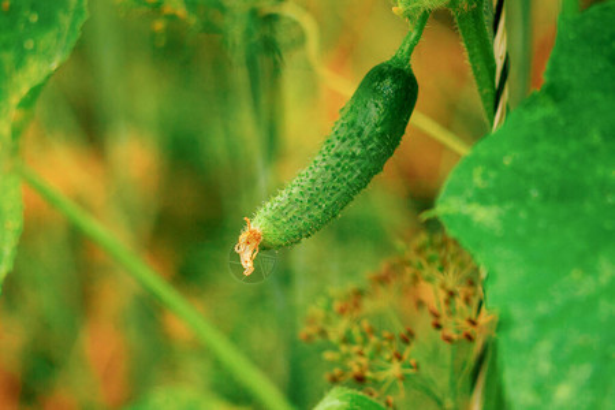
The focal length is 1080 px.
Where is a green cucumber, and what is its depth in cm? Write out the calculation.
Pixel: (336, 161)
Opposite edges: (246, 274), (413, 74)
Apparent size = sqrt((413 - 246)^2 + (274 - 74)^2) = 261 px
Real size ≈ 8.7 cm
Distance = focal length * real size / apparent size = 1080 * 8.7 / 261 = 36.0 cm
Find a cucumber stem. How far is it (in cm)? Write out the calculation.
Pixel: (410, 41)
Opposite edges: (397, 64), (428, 11)
Apparent size = sqrt((428 - 397)^2 + (64 - 11)^2) = 61 px
Real size ≈ 2.1 cm
Distance = focal length * real size / apparent size = 1080 * 2.1 / 61 = 37.2 cm
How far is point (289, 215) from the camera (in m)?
0.36
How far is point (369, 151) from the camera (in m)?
0.36
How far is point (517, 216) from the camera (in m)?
0.32
